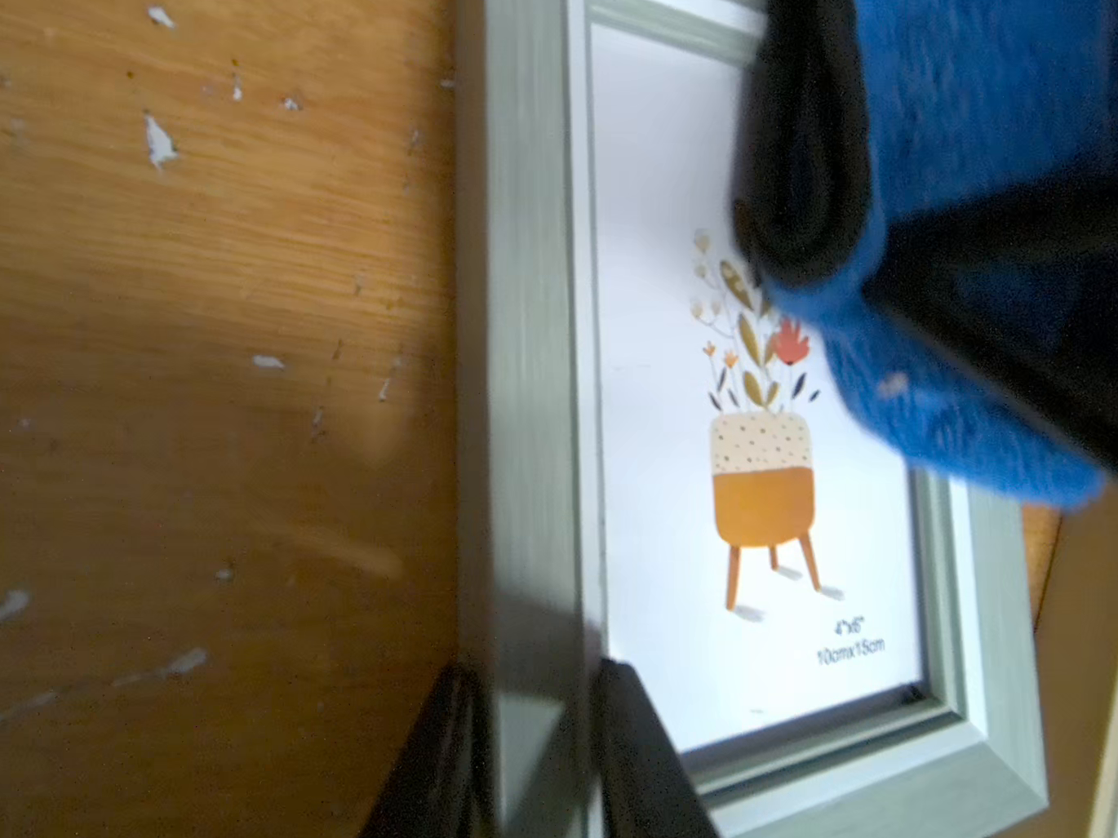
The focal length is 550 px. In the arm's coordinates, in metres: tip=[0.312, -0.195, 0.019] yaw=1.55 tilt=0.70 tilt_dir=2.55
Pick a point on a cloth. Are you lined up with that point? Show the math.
Cloth: at (979, 95)
Spot straight below the gripper: (514, 681)
Gap right in the picture ≈ 0.084 m
Gap up in the picture ≈ 0.102 m
Picture right, in the arm's axes = (cos(yaw), sin(yaw)) = (cos(1.55), sin(1.55)) = (0.021, 1.000)
Picture up, in the arm's axes = (-sin(yaw), cos(yaw)) = (-1.000, 0.021)
Move = gap right × picture right + gap up × picture up = 0.084 × (0.021, 1.000) + 0.102 × (-1.000, 0.021) = (-0.100, 0.086) m
Target = tip + move = (0.312, -0.195) + (-0.100, 0.086) = (0.212, -0.109) m
Distance to move = √((-0.100)² + 0.086²) = 0.132 m
Lined up (within 0.02 m)? 0.132 ≥ 0.02, so no
